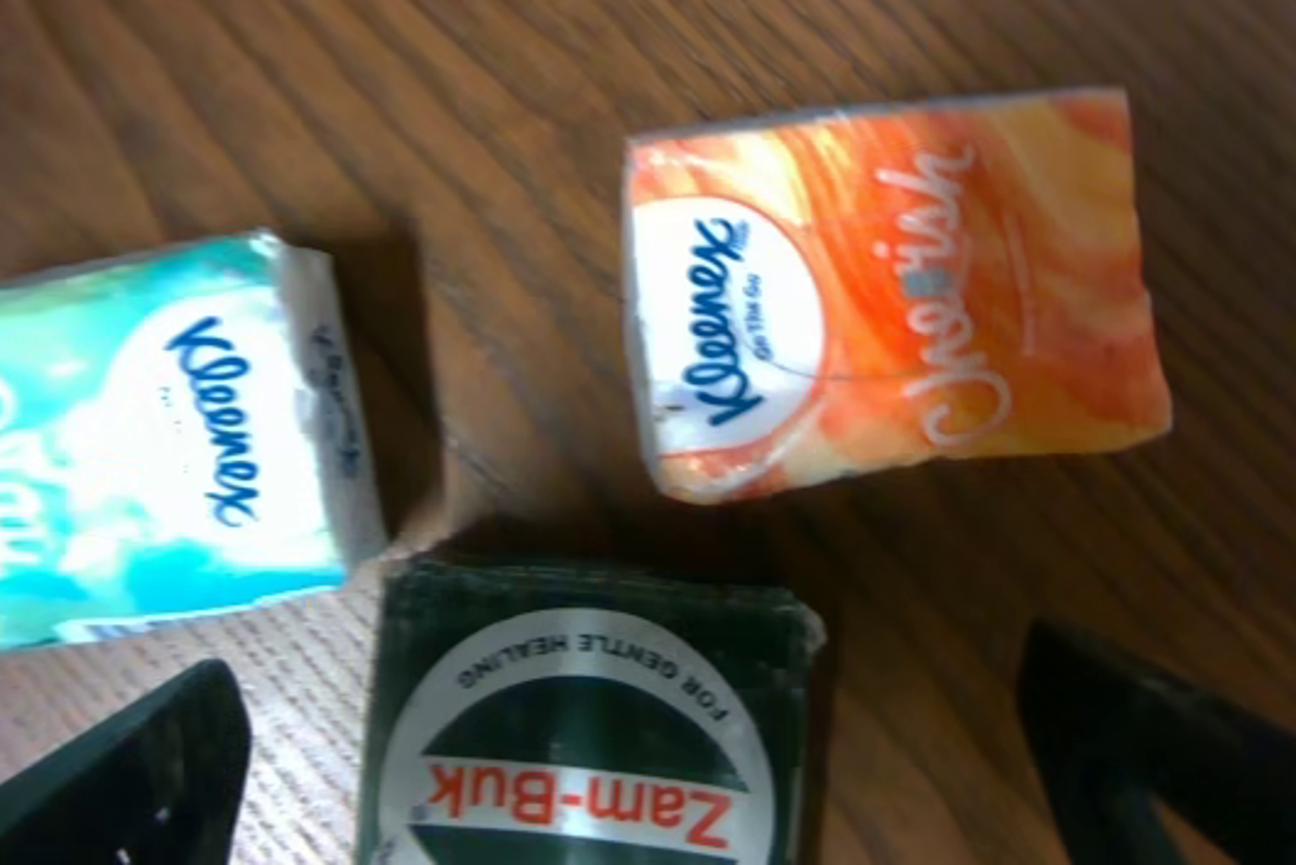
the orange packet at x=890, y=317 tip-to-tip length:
7.2 centimeters.
